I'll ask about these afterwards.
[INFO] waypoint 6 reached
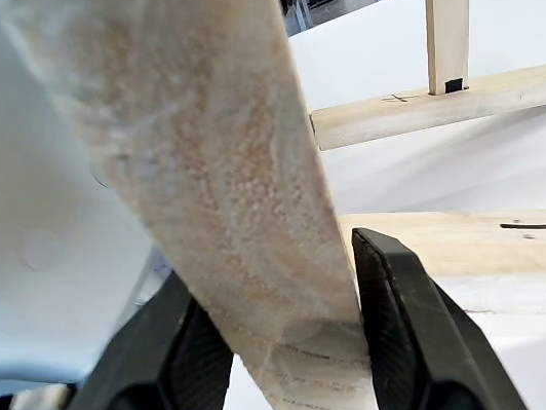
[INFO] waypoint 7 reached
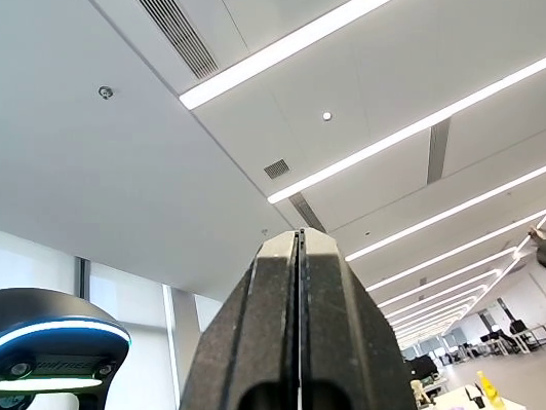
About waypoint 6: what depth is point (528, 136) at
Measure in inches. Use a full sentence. Point (528, 136) is at a depth of 8.9 in.
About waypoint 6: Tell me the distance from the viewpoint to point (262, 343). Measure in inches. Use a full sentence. Measured from the camera, point (262, 343) is 2.7 in away.
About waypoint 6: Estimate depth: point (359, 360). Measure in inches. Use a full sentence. The distance between the lens and point (359, 360) is 2.8 in.
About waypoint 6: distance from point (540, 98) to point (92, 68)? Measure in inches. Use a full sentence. Measured in 3D, the distance from point (540, 98) to point (92, 68) is 11.9 in.
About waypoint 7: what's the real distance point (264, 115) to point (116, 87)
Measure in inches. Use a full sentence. Between point (264, 115) and point (116, 87), the distance is 32.5 in.
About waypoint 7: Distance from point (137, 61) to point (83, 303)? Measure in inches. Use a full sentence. Point (83, 303) and point (137, 61) are 64.8 in apart.
